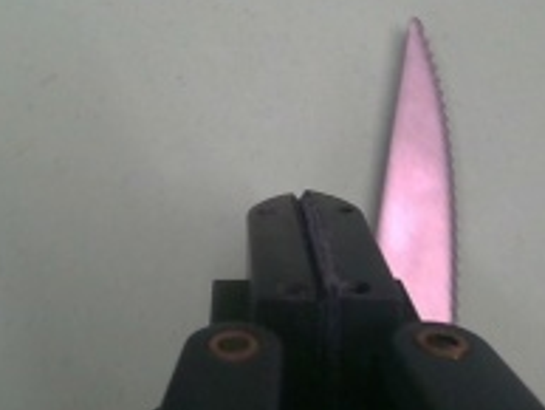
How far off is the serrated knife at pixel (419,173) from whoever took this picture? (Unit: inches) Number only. 5.4
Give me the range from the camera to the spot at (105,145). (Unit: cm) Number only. 14.4
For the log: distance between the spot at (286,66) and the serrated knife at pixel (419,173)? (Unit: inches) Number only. 1.6
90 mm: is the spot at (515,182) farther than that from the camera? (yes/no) yes
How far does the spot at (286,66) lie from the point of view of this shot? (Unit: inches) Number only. 5.8
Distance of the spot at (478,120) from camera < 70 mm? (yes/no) no
